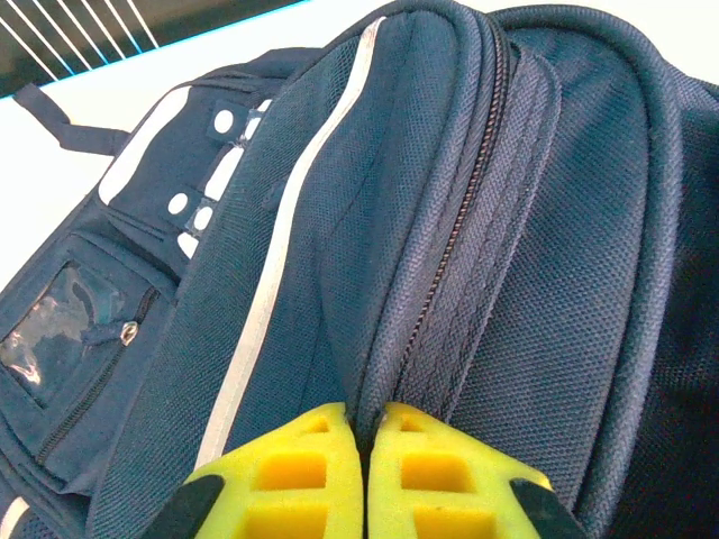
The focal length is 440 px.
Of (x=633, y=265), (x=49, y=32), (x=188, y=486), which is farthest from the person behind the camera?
(x=49, y=32)

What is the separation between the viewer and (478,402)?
0.090 m

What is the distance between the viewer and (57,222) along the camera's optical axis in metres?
0.378

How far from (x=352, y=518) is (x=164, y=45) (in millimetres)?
532

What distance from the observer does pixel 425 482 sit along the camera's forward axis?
7.1 cm

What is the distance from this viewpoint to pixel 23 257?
368 mm

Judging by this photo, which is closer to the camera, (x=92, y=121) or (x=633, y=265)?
(x=633, y=265)

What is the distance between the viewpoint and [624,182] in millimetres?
92

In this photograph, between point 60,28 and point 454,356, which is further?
point 60,28

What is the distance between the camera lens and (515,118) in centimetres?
9.5

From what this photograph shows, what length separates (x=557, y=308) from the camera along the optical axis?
0.089 m

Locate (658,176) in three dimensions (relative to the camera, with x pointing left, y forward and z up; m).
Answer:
(-0.061, 0.089, 0.019)

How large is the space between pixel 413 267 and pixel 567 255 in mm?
34

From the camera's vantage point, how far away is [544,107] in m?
0.097

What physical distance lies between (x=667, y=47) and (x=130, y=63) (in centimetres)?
51.7

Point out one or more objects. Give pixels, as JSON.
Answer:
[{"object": "backpack", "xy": [337, 225]}]

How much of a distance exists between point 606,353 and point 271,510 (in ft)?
0.217

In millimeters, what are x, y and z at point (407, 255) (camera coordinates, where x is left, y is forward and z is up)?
(-9, 86, 3)
